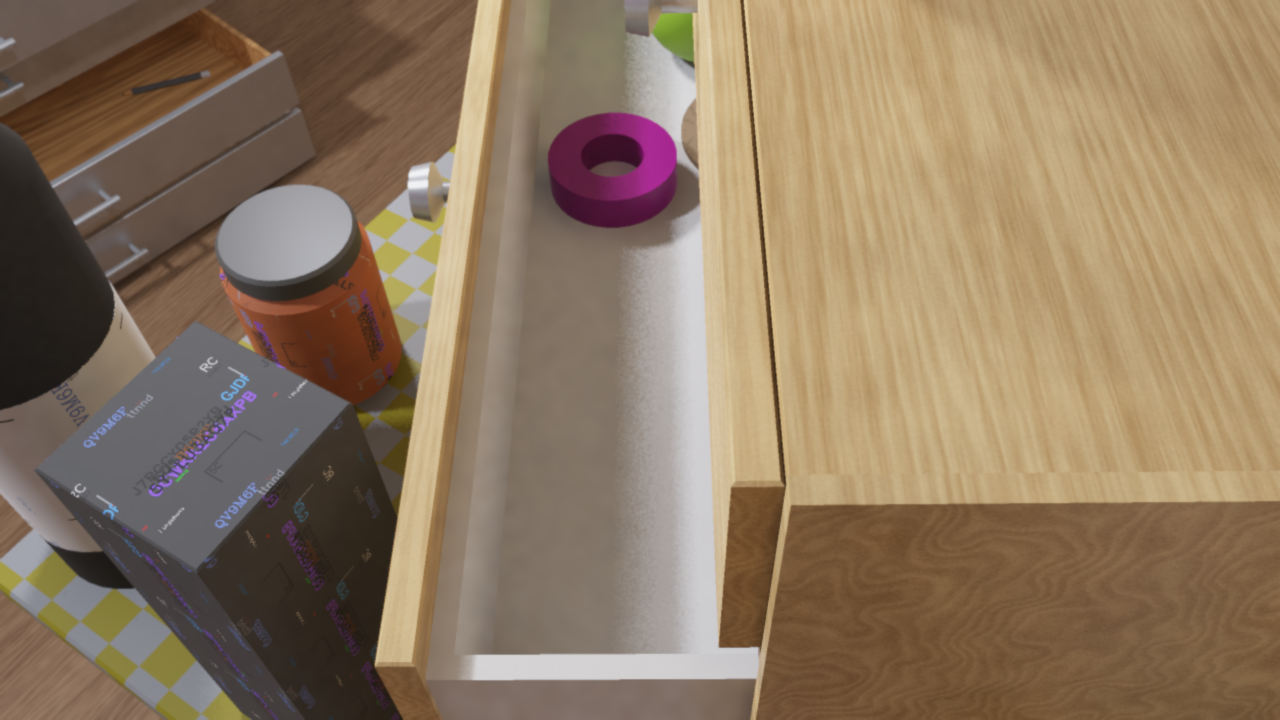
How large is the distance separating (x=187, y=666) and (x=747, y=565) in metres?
0.37

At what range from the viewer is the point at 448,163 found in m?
0.75

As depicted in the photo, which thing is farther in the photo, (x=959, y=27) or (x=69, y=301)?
(x=69, y=301)

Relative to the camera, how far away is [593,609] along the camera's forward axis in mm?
432

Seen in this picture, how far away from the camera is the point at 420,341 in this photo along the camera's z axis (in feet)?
2.16

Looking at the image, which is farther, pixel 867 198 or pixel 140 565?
pixel 140 565

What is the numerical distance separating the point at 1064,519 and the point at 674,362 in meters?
0.28

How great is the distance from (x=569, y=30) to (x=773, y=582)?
46.6 centimetres

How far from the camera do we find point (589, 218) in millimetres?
555

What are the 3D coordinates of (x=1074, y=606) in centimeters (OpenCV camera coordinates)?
(10.5, 6.0, 26.9)

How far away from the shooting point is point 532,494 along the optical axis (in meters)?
0.46

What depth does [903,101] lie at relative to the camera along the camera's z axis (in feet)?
1.02

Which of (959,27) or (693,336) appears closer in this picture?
(959,27)

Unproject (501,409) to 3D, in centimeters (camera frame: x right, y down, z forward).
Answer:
(-5.6, 2.0, 45.3)

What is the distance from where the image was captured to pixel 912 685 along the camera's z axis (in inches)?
12.18

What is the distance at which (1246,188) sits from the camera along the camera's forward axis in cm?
28.6

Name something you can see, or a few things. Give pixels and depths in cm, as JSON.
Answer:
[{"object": "box", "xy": [243, 524], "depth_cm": 34.0}]

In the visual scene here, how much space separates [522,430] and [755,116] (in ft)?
0.70
